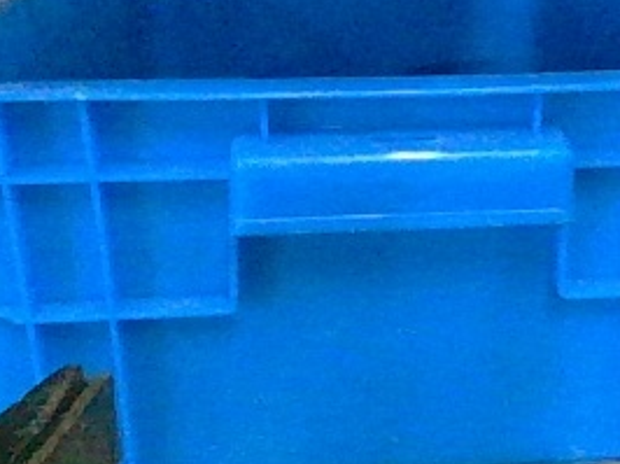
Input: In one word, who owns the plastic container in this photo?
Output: Unknown
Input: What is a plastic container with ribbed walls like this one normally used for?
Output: Storing and carrying items
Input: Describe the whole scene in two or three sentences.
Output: The view is a close-up of a bright blue plastic container wall with raised ribs and a protruding handle-like ledge under its rim. A dark, grooved piece, likely part of the gripper, pokes in at the bottom left corner. The image is somewhat grainy.
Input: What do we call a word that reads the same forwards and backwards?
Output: A palindrome
Input: The crate at pixel (374, 185) is how far from the point at (576, 299)? Roughly is fine. Say it as you would aloud.
Output: Nine centimetres.
